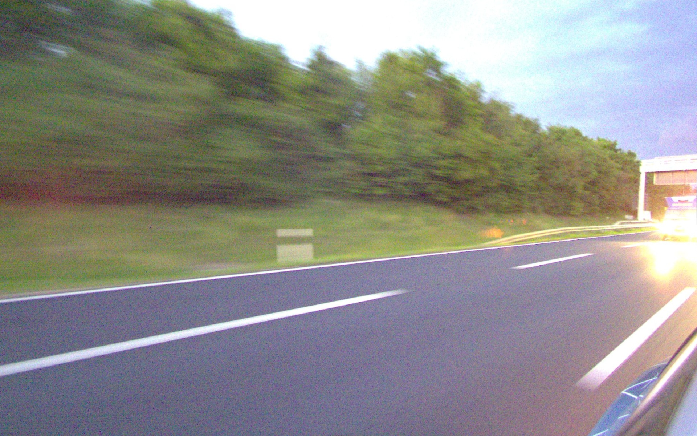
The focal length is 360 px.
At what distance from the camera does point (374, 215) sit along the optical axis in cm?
1889

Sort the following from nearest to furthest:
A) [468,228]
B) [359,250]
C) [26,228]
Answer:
[26,228]
[359,250]
[468,228]

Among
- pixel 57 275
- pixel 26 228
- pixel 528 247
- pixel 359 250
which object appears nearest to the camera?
pixel 57 275

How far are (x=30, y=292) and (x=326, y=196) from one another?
13.3 m

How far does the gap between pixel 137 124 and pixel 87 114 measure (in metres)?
1.68

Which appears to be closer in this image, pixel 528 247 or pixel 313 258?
pixel 313 258

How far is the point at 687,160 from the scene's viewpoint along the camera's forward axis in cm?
4615

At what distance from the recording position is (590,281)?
8.23 m

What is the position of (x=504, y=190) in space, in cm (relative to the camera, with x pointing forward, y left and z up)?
(2942, -1309, 183)

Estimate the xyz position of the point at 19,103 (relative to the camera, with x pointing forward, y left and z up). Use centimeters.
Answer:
(1167, 1049, 343)

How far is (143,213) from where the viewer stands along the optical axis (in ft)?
41.2

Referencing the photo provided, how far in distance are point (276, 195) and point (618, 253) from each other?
14.5m

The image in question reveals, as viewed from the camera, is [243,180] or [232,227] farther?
[243,180]

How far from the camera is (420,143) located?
71.6 ft

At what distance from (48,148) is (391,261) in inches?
437

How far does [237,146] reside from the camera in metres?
16.0

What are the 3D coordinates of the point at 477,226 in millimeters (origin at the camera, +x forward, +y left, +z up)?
(24386, -9025, -836)

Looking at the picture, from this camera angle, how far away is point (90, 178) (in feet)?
38.0

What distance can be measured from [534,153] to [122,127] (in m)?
37.1

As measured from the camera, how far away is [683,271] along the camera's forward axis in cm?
993

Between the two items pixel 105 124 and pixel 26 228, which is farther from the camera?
pixel 105 124

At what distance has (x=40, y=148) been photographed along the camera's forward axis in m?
10.4

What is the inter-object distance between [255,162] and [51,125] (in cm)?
703
